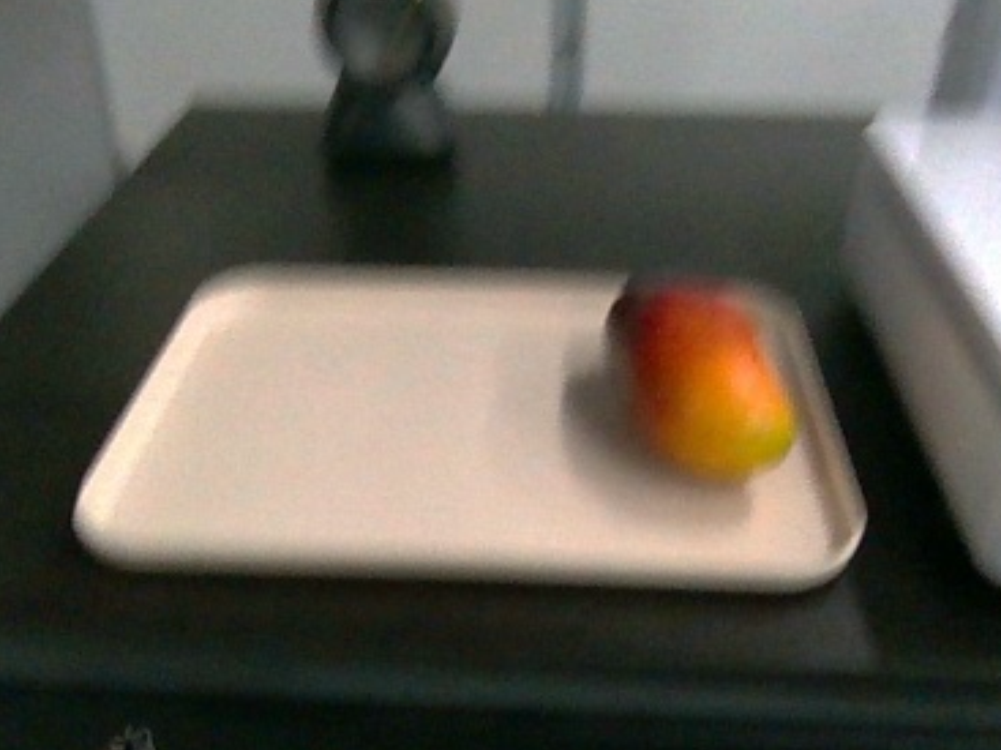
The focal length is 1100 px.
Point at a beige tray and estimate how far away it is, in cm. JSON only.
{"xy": [331, 421], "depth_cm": 49.8}
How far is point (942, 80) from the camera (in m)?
0.678
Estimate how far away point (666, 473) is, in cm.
46.2
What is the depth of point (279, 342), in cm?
55.5
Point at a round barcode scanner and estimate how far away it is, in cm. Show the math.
Pixel: (385, 12)
Edges: (328, 55), (445, 55)
Apparent span = 445 - 328 = 117 px
Actual span: about 7.7 cm
Depth = focal length * actual span / apparent span = 1100 * 7.7 / 117 = 72.4 cm
